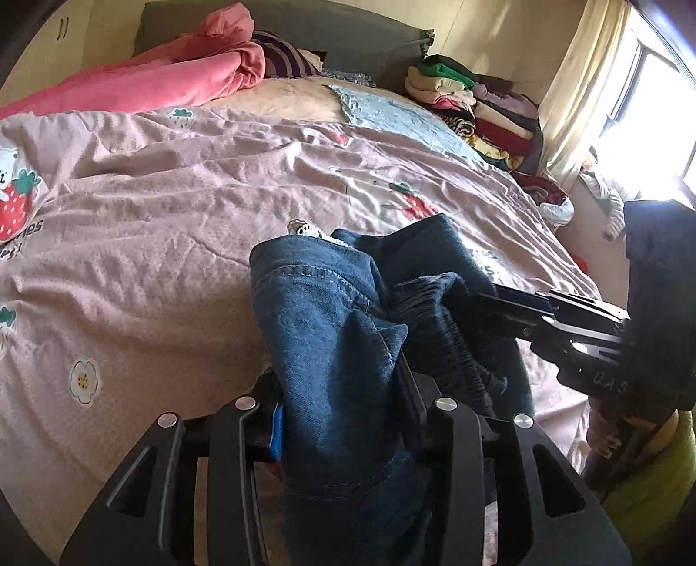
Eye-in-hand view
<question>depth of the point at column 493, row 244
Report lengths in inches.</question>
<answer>14.3 inches.</answer>
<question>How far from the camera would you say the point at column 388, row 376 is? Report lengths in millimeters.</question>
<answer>100 millimeters.</answer>
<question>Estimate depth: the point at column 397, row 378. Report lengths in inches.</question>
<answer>3.8 inches.</answer>
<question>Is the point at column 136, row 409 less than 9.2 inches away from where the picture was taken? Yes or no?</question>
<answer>Yes.</answer>
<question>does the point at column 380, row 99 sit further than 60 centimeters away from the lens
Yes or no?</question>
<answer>Yes.</answer>
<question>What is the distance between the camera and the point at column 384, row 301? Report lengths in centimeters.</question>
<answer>15.7 centimeters.</answer>
